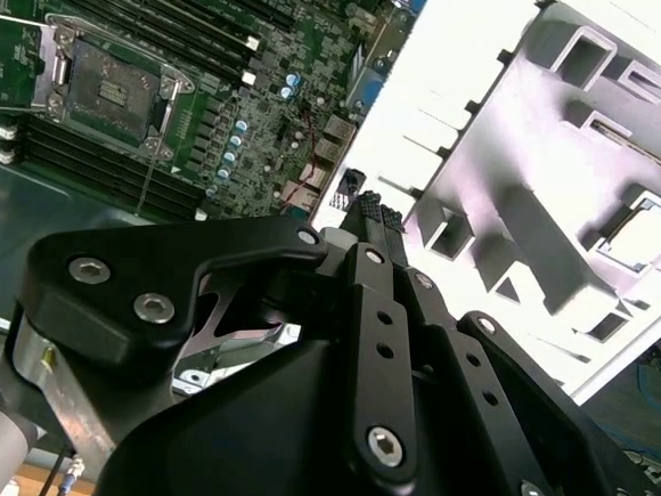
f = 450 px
Q: Estimate how far from the lens the spot at pixel x=529, y=214 is.
A: 0.334 metres.
Q: Tell me how far into the scene the spot at pixel x=489, y=67 sits, measured from the camera.
A: 0.322 metres.
Q: What depth does the camera see the spot at pixel x=32, y=176 at?
A: 0.356 metres.
